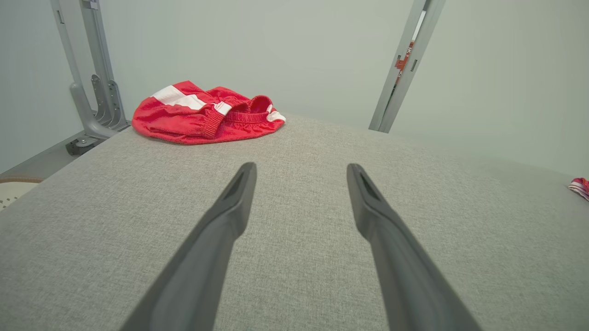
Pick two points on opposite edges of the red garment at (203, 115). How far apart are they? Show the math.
Actual size ~ 25.6 cm
Edges: (140, 104), (277, 128)
Size in pixels = sqrt((277 - 140)**2 + (128 - 104)**2) = 139 px
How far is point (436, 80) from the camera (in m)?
0.69
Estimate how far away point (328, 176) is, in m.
0.30
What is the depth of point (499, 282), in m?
0.21
